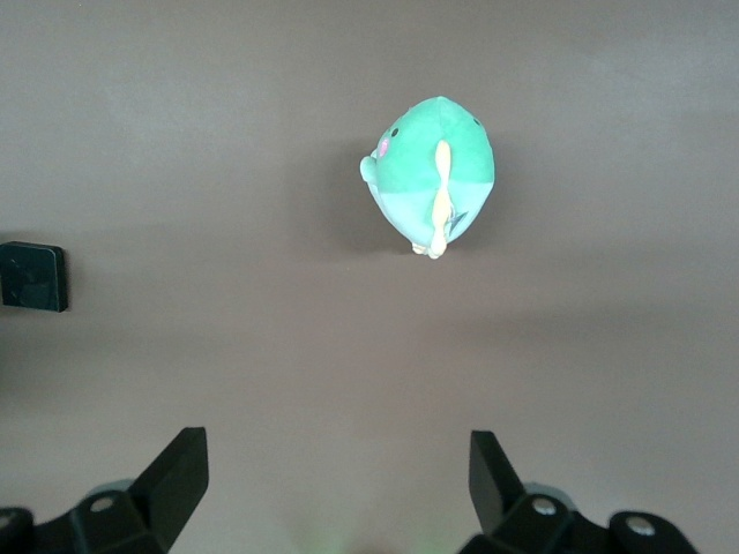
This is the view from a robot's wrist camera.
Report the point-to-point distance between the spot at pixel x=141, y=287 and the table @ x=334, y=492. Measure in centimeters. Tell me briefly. Approximately 38.8 cm.
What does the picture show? A robot gripper's view of a teal plush toy on a plain grey surface, with a small black object off to the left.
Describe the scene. A plump teal and pale blue plush toy with pink cheeks and a cream strip down it lies on a plain greyish surface. A small dark, box-like object sits at the left edge. Two black gripper fingers reach in from the bottom corners.
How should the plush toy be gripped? Close the fingers gently around its sides, since it is soft and will squash.
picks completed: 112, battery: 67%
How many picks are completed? 112 picks
